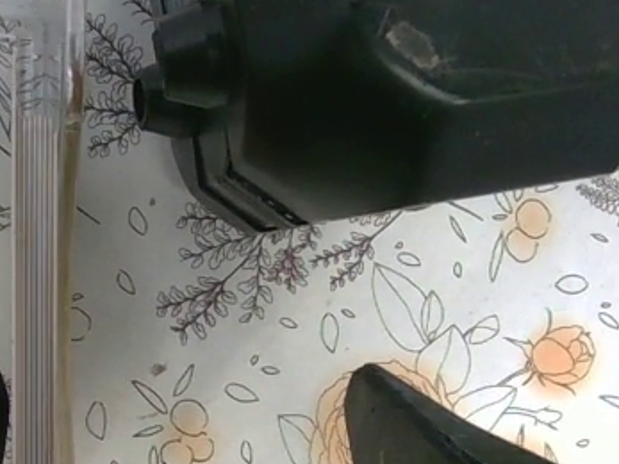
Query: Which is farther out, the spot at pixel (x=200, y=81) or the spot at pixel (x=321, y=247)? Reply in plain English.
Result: The spot at pixel (x=321, y=247), I'd say.
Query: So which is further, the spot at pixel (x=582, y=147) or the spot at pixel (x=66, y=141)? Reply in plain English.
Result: That's the spot at pixel (x=66, y=141).
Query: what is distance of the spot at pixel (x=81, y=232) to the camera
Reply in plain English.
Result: It's 7.1 in away.
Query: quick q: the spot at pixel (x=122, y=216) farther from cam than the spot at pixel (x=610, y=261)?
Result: No.
